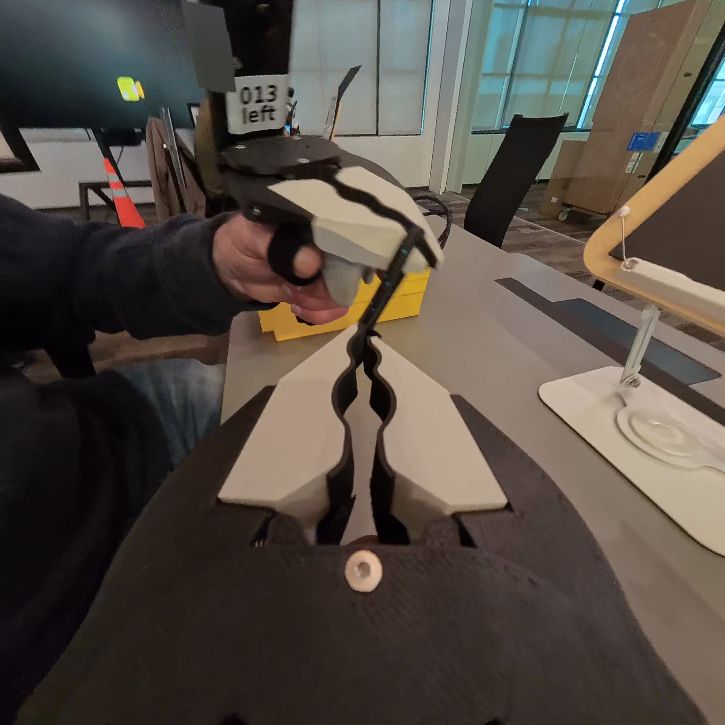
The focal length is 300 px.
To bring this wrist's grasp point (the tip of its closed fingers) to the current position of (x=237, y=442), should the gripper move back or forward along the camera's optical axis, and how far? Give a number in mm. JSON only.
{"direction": "back", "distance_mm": 76}

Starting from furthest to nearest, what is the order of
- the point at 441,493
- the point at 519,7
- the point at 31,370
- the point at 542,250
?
the point at 519,7 → the point at 542,250 → the point at 31,370 → the point at 441,493

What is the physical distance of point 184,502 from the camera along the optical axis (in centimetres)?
6.3

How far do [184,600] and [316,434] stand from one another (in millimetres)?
40

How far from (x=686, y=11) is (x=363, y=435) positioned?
409.5cm

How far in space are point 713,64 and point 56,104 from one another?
4222 mm

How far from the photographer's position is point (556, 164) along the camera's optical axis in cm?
351.9

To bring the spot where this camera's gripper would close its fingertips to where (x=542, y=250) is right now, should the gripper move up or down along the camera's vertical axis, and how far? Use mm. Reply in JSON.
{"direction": "up", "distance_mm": 1029}

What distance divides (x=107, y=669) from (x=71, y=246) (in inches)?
15.91

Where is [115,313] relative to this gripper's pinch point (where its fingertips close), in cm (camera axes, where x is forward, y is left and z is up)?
(15.3, 24.8, 3.5)

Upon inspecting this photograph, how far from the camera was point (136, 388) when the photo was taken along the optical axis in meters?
0.404

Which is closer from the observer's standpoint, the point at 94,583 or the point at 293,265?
the point at 293,265

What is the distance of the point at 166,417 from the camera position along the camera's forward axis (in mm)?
386

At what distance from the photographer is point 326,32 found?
3.776 metres

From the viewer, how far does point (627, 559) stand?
10.10 inches

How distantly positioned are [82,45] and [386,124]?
136.66 inches

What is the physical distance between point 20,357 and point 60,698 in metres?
2.232

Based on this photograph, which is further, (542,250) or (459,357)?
(542,250)

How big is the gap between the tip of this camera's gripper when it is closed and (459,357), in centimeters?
35.6

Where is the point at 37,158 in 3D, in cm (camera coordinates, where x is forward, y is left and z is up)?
(340.8, 364.5, 228.3)

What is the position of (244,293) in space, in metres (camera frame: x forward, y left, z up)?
(0.253, 0.099, 0.057)

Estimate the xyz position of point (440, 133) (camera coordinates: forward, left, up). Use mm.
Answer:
(4582, -1180, 3444)

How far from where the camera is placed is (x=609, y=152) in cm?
290.3

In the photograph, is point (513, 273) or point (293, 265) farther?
point (513, 273)

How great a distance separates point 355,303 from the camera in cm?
50.7

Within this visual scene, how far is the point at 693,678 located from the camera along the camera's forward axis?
202 mm

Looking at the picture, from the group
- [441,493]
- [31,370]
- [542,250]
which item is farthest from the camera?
[542,250]
